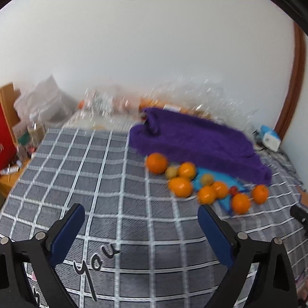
How far does the purple towel located at (193, 142) lie from the point of view of this shot? A rough figure will do.
=> The purple towel located at (193, 142) lies at roughly 380 millimetres from the camera.
the depth at the grey checked blanket located at (106, 189)? A rough figure will do.
=> The grey checked blanket located at (106, 189) sits 222 millimetres from the camera.
Tell me how far into the scene the point at (119, 242) sits, measured from the camera. A rough figure will do.
=> From the viewpoint of this photo, the point at (119, 242) is 156 millimetres away.
please estimate depth for the point at (163, 57)
A rough figure will do.
=> The z-distance from the camera to the point at (163, 57) is 466 millimetres.
How far away from the viewer does the point at (148, 196) sit? A rough figure will do.
=> By my estimate, the point at (148, 196) is 227 millimetres from the camera.
